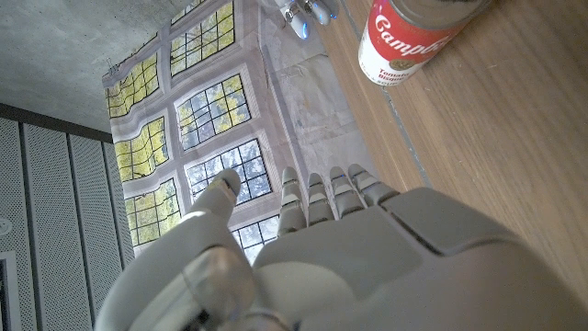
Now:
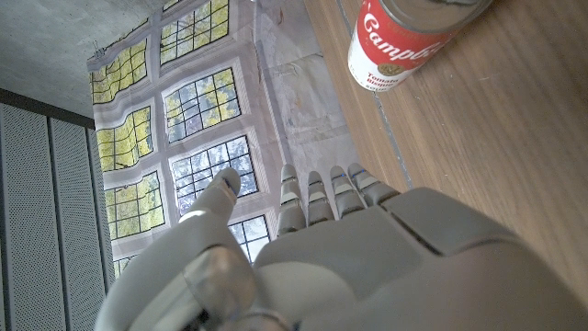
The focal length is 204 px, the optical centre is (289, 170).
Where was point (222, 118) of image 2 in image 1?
[233, 123]
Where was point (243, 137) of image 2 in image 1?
[254, 140]
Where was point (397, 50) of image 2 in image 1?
[408, 46]
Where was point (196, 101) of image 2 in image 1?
[207, 109]
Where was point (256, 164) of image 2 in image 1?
[269, 165]
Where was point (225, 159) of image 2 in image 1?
[238, 163]
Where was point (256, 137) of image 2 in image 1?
[267, 139]
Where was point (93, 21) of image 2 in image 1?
[106, 40]
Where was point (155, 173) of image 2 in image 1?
[172, 180]
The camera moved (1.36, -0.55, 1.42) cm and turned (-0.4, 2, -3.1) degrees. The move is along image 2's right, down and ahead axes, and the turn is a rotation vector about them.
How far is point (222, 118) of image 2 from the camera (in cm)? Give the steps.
Match in image 1: (233, 123)
Lens distortion: small
Without the rotation = (233, 123) rotated by (0.4, -2, 3.1) degrees = (228, 118)
Disparity in x = 228 - 222 = 6 px, too small to triangulate
Depth by eye ≈ 65.6 cm
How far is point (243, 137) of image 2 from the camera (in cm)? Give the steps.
Match in image 1: (254, 140)
Lens distortion: small
Without the rotation = (254, 140) rotated by (0.4, -2, 3.1) degrees = (248, 136)
Disparity in x = 248 - 243 = 5 px, too small to triangulate
Depth by eye ≈ 63.4 cm
